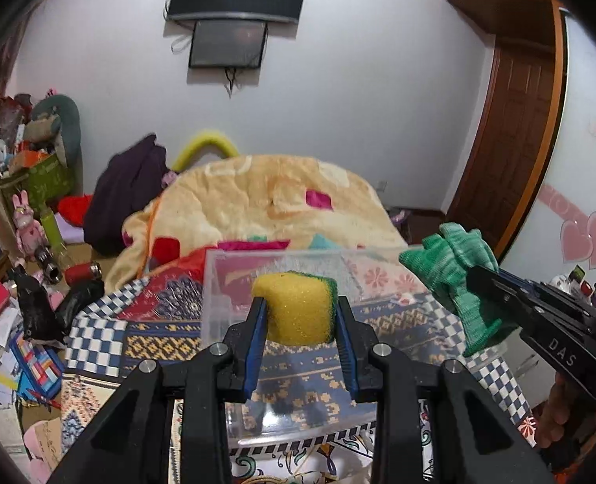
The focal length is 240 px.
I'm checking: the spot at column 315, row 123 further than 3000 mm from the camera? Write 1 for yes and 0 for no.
0
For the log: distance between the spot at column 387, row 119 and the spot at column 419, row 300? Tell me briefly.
Around 1597 mm.
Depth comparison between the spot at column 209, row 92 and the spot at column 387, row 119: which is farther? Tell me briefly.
The spot at column 387, row 119 is the more distant one.
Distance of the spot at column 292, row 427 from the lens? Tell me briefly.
Its depth is about 157 mm.
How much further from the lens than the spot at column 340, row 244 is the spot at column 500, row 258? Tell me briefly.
461 mm more distance.
